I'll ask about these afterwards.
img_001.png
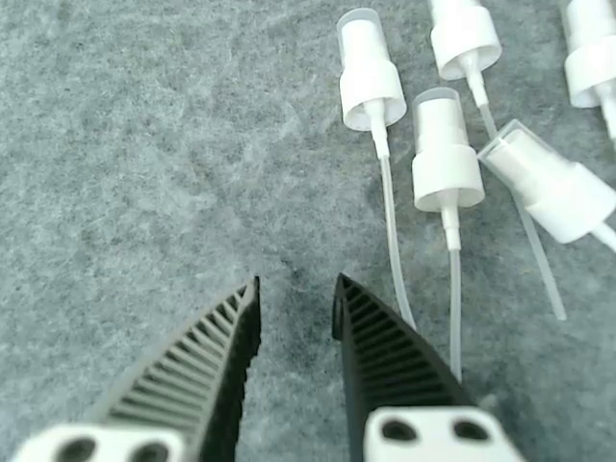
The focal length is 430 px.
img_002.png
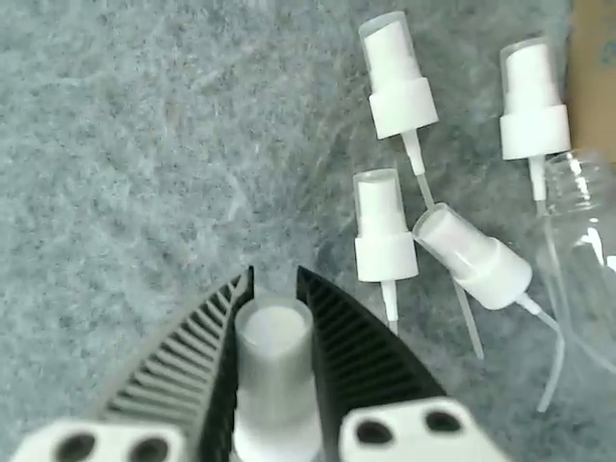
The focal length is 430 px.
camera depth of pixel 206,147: 0.169 meters
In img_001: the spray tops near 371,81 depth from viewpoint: 0.149 meters
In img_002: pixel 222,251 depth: 0.172 meters
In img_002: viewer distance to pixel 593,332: 0.169 meters
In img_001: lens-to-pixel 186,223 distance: 0.155 meters
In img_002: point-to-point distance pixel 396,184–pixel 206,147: 0.074 meters
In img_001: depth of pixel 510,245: 0.144 meters
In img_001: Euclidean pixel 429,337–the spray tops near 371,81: 0.088 meters
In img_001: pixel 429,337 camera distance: 0.140 meters
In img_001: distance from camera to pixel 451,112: 0.146 meters
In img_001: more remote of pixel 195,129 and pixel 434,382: pixel 195,129
